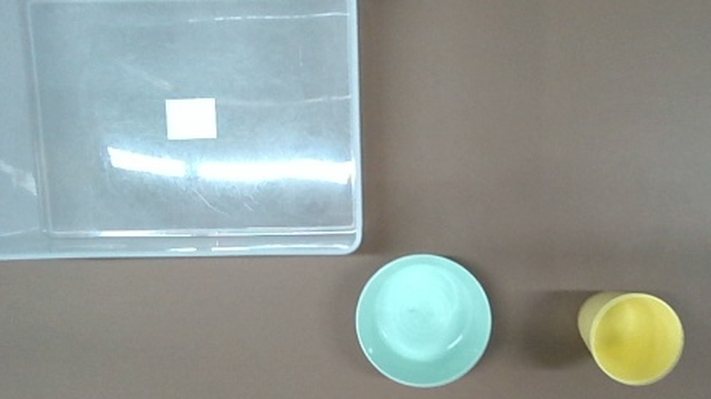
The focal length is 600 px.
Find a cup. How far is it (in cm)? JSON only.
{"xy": [630, 329], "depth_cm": 55.6}
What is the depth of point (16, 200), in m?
0.520
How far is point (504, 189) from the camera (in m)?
0.553
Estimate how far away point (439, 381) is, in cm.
54.1
